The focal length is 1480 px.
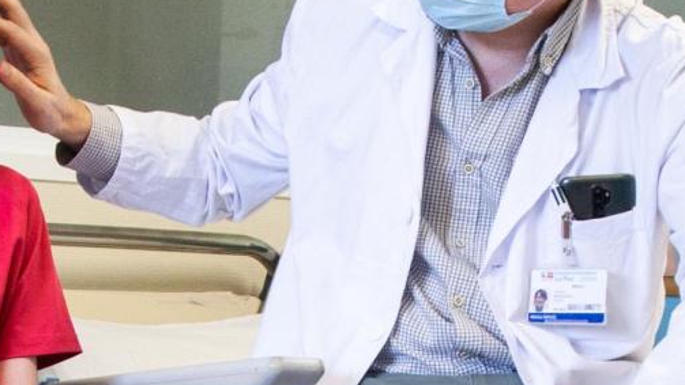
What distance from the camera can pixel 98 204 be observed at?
287cm

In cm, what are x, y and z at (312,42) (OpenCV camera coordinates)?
(-4, -19, 189)

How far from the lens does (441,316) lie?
1.72m

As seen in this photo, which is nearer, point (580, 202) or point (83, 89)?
point (580, 202)

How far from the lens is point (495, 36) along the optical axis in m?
1.83

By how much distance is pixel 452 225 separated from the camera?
5.76ft

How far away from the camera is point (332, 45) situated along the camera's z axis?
1873 mm

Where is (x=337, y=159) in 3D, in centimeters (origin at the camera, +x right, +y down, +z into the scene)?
(-1, -4, 182)

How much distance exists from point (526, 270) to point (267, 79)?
0.46m

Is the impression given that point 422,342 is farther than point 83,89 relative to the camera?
No

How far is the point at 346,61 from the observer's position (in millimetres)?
1863

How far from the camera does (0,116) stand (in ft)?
9.32

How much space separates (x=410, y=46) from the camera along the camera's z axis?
1828 mm

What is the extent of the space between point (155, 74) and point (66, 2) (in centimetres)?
26

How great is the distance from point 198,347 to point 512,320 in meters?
0.76

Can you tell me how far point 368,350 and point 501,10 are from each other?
0.43m

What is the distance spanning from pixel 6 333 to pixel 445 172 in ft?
1.80

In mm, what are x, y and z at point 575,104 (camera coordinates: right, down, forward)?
(274, -104, 1749)

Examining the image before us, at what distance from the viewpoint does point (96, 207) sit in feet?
9.39

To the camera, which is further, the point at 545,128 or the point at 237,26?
the point at 237,26

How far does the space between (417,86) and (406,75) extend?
3cm
